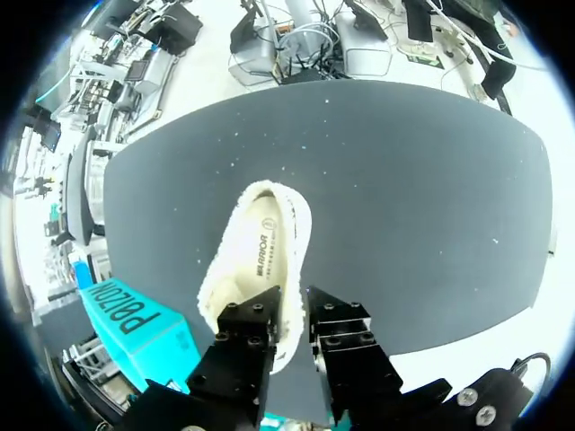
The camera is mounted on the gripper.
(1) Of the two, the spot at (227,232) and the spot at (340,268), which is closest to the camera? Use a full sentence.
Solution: Of the spot at (227,232) and the spot at (340,268), nearest the camera position is the spot at (227,232).
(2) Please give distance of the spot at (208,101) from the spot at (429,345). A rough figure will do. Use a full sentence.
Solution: The 3D distance between the spot at (208,101) and the spot at (429,345) comes to 1534 mm.
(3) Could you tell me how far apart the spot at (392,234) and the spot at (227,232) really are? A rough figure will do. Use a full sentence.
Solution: distance from the spot at (392,234) to the spot at (227,232) is roughly 177 mm
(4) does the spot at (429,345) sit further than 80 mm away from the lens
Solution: yes
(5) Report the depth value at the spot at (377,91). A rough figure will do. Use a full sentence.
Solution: The distance from the camera to the spot at (377,91) is 176 mm.
